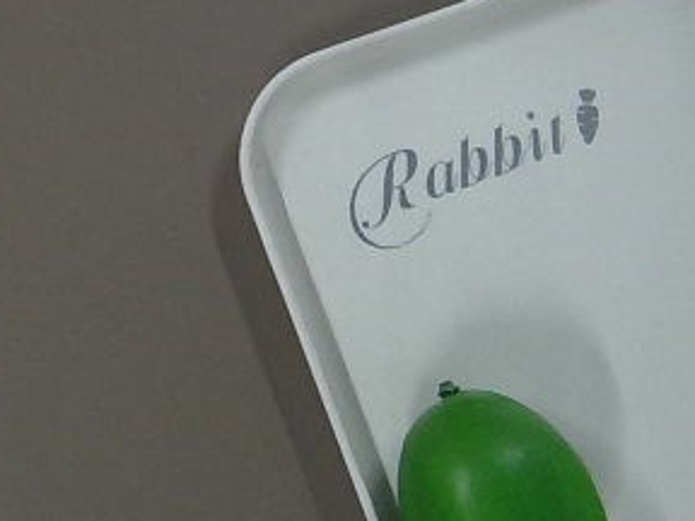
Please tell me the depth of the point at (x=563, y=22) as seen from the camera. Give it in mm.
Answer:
361 mm
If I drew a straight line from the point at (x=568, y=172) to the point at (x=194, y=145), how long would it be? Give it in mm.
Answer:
116 mm
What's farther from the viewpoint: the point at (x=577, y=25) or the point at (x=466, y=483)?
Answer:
The point at (x=577, y=25)
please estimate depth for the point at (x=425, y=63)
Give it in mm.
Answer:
350 mm
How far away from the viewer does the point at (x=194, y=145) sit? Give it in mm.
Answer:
334 mm
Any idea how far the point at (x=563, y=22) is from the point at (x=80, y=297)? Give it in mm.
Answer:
173 mm
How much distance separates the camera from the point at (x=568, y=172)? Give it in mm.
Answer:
358 mm
